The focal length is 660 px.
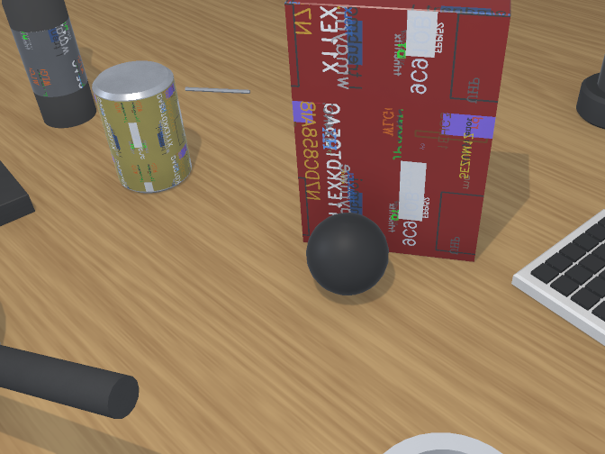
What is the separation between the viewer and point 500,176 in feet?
2.15

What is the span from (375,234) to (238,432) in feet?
0.58

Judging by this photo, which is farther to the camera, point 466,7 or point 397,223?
point 397,223

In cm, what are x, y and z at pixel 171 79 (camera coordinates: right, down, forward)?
(-12.1, -13.7, 61.9)

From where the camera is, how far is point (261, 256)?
58.4 centimetres

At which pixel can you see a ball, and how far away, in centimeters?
(347, 253), 49.7 centimeters

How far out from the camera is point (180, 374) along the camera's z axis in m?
0.49

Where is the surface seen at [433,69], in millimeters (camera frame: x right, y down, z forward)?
(92, -110, 457)

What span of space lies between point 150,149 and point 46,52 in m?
0.19

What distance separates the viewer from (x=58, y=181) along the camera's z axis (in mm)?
690

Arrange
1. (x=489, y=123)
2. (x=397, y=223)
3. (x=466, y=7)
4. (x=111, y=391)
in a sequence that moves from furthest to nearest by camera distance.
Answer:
(x=397, y=223), (x=489, y=123), (x=466, y=7), (x=111, y=391)

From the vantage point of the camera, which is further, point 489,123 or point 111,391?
point 489,123

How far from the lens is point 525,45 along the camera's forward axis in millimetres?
877

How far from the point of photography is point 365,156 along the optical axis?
51.8 cm

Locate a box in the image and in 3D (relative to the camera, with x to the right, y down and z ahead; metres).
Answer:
(397, 114), at (0.071, -0.084, 0.487)

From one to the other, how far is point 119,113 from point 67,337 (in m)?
0.20

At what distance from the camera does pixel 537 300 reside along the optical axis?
1.701ft

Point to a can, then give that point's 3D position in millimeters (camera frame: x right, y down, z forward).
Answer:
[143,125], at (-145, -93, 612)

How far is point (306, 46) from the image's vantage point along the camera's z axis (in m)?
0.47

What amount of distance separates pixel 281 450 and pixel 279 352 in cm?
8.2
